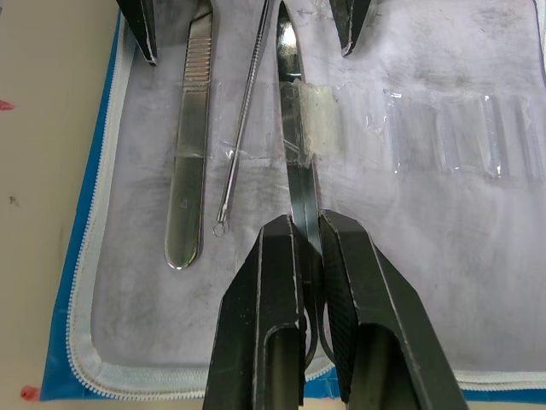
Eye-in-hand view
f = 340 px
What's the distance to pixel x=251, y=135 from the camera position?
about 12.2 cm
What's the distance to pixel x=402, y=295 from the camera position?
about 6.3 cm
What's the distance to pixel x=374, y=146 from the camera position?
about 12.6 cm
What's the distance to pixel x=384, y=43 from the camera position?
about 13.8 cm
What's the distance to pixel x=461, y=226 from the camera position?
about 12.4 cm
